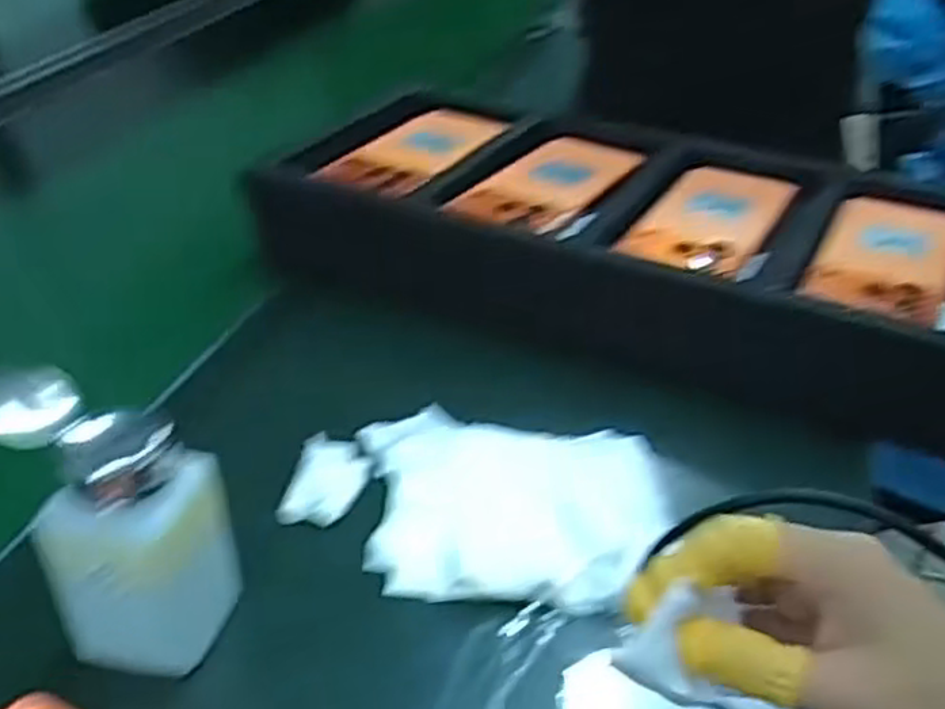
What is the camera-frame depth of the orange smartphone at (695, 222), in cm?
62.1
